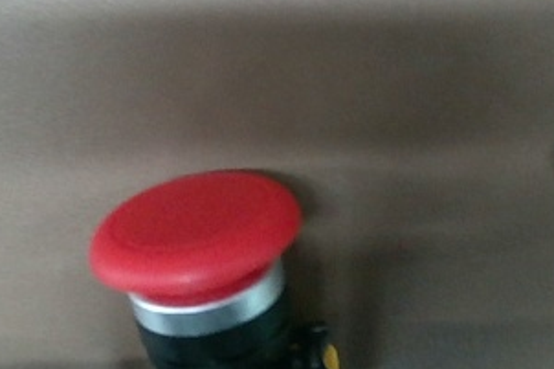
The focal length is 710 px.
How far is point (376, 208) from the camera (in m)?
0.15
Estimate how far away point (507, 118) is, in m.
0.15
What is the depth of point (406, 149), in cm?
14.9
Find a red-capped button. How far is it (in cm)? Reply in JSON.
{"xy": [193, 239], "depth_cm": 12.5}
